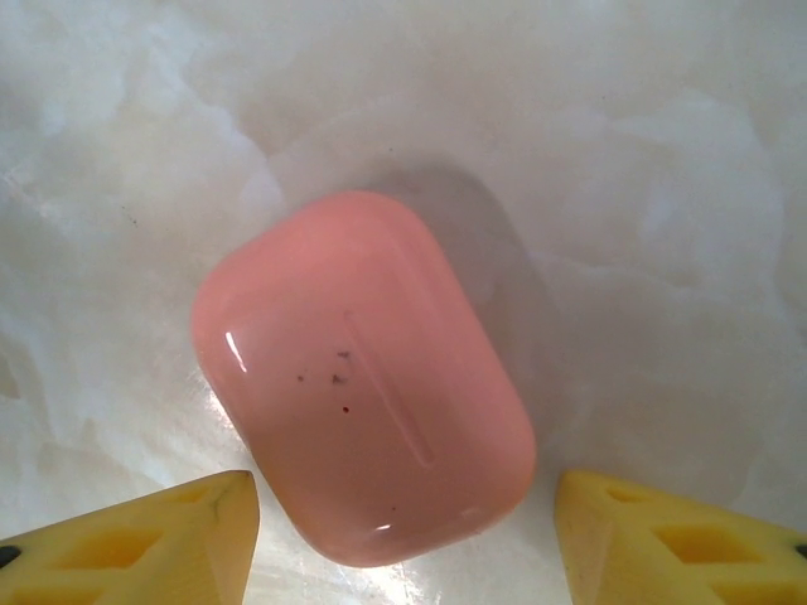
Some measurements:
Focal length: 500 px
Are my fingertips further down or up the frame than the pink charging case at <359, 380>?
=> down
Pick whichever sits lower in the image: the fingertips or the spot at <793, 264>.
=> the fingertips
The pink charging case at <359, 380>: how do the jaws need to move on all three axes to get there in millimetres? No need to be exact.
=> 7 to the left, 32 up, 9 back
